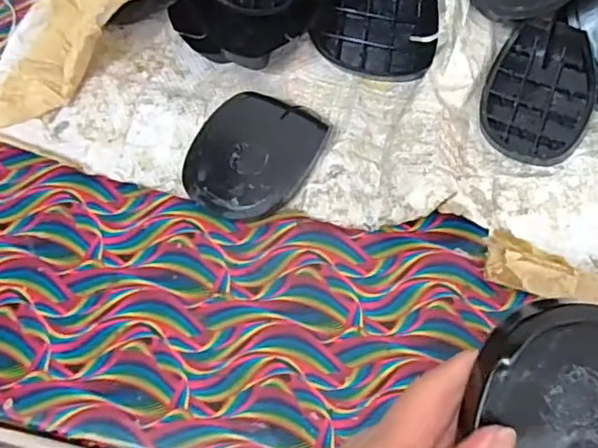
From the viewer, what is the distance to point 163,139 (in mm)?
476

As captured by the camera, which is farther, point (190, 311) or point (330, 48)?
point (330, 48)

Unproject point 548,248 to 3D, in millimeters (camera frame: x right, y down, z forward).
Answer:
(191, 19, 419)

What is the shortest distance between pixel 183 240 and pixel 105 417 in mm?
129

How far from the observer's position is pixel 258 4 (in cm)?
46.0

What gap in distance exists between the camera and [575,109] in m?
0.438

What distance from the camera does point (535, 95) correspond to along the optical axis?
45.4 centimetres

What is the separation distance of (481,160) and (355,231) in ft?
0.390

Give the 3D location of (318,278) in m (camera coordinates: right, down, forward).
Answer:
(0.015, 0.040, 0.428)

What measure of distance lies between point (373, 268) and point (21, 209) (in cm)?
27.8

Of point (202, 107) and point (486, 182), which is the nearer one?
point (486, 182)

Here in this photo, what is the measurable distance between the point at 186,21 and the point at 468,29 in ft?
0.818

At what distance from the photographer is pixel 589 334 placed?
23.7 cm

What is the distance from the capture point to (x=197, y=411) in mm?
398

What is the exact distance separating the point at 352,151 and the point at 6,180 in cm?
27.9

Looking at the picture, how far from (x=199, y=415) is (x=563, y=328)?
253 mm

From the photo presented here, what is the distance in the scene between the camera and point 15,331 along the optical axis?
1.408ft

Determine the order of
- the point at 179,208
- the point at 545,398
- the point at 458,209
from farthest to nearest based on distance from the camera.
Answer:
the point at 179,208, the point at 458,209, the point at 545,398

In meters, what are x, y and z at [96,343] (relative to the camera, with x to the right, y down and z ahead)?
(-0.139, 0.082, 0.423)

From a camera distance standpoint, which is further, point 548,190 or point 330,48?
point 330,48

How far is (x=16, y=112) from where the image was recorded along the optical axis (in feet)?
1.614

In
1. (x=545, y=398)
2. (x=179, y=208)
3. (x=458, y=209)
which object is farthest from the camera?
(x=179, y=208)

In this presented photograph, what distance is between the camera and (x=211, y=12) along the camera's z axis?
501 millimetres
